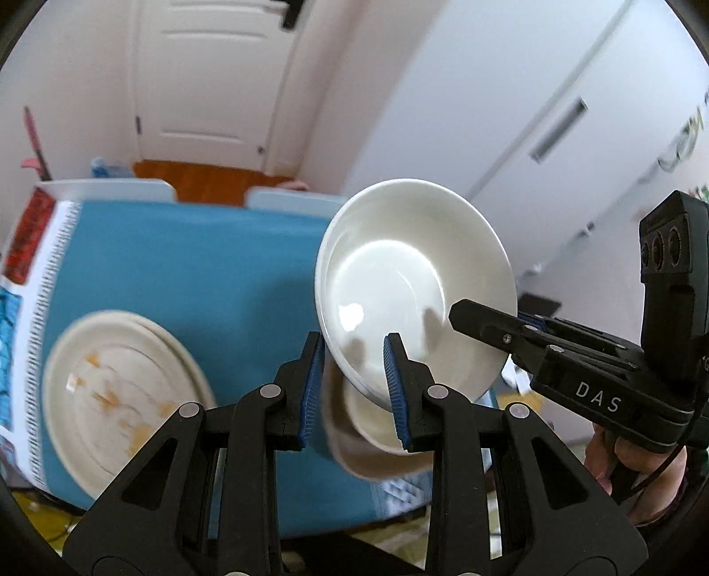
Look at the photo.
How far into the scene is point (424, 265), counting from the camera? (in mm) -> 167 mm, roughly.
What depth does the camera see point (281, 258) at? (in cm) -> 34.4 cm.
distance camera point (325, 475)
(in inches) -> 9.2 in or so.
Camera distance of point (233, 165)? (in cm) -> Approximately 145.4 cm.
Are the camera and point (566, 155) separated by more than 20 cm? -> yes
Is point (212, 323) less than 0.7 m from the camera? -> yes
